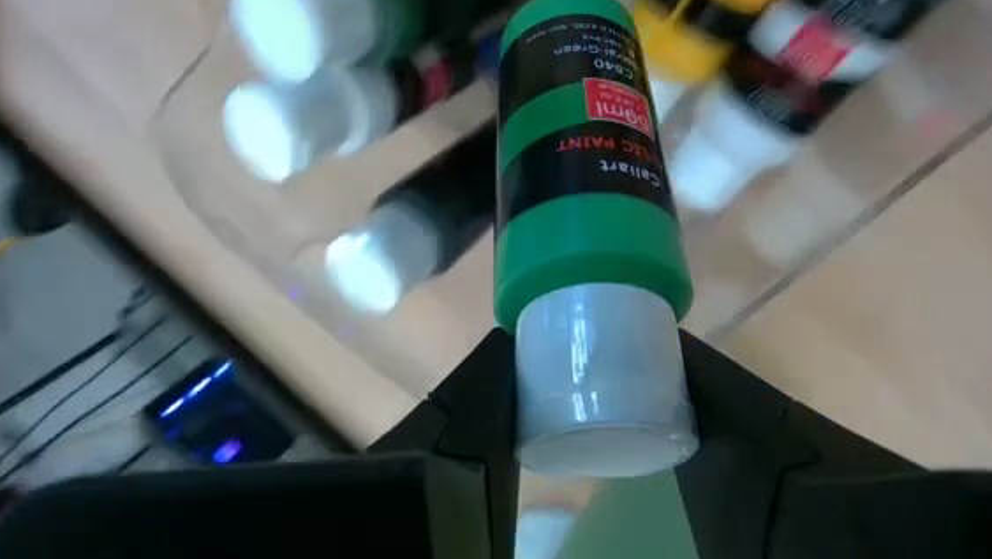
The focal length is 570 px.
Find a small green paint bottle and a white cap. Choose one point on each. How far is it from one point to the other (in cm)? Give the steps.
Small green paint bottle: at (592, 267), depth ≈ 8.7 cm
White cap: at (603, 427), depth ≈ 7.5 cm
Difference across the image ≈ 2.1 cm
Depth difference = 8.7 - 7.5 = 1.2 cm
Straight-line distance = √(difference across the image² + depth difference²) = √(2.1² + 1.2²) = 2.4 cm
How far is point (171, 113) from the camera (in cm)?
34.5
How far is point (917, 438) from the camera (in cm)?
23.2
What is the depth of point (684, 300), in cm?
9.2
